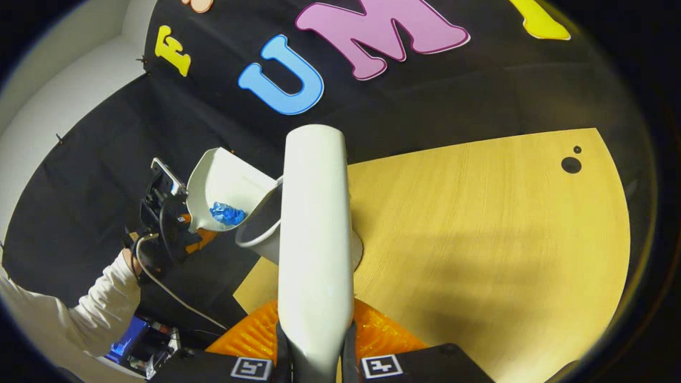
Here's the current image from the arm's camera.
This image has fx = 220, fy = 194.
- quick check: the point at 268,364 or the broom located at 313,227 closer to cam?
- Closer: the point at 268,364
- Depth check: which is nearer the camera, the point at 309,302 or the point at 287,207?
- The point at 309,302, I think.
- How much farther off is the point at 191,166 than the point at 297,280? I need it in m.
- Estimated 0.706 m.
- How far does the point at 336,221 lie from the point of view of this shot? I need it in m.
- The camera is 0.107 m from the point at 336,221.
